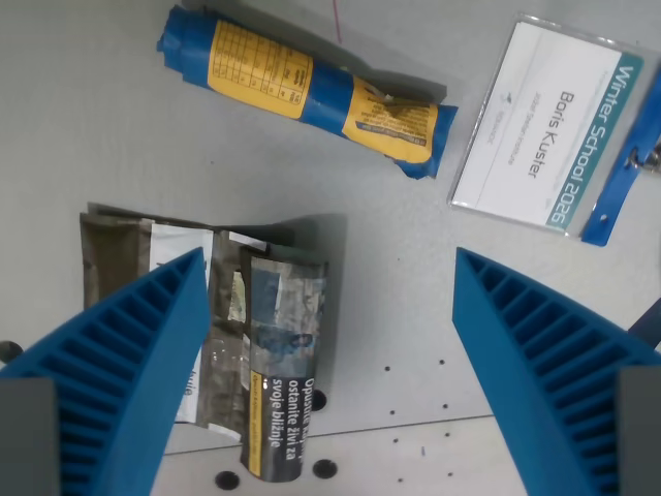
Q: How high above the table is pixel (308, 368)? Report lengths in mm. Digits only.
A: 35
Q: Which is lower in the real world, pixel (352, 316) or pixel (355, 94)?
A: pixel (352, 316)
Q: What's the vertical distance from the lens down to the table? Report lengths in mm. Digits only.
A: 343
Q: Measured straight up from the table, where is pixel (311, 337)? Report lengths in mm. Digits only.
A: 33
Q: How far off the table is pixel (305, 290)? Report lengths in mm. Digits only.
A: 30
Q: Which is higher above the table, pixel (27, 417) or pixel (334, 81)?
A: pixel (27, 417)
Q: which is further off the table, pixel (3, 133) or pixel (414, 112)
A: pixel (414, 112)
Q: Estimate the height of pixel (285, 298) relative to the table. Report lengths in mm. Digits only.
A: 30
